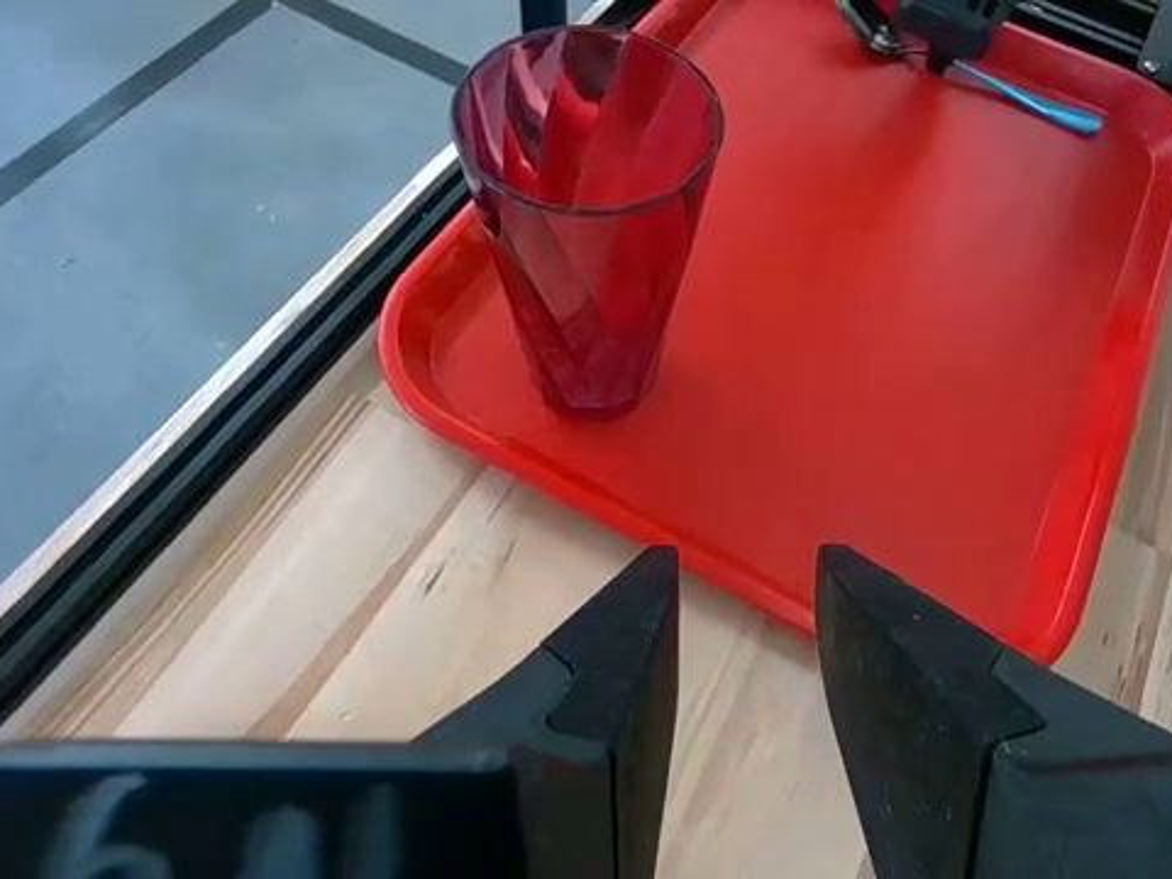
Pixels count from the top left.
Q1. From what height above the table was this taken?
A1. It's 34.1 cm up.

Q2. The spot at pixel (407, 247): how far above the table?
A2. Its height is 1.6 cm.

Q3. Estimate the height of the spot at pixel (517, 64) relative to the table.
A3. Its height is 15.4 cm.

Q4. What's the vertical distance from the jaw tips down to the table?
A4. The tips are 23.7 cm up.

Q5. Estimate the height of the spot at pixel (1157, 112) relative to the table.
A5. It's 2.1 cm up.

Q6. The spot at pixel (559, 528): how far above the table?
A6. Its height is 0.0 cm.

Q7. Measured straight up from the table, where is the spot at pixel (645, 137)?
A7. It's 12.6 cm up.

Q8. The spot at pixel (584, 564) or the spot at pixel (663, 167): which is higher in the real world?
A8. The spot at pixel (663, 167) is higher.

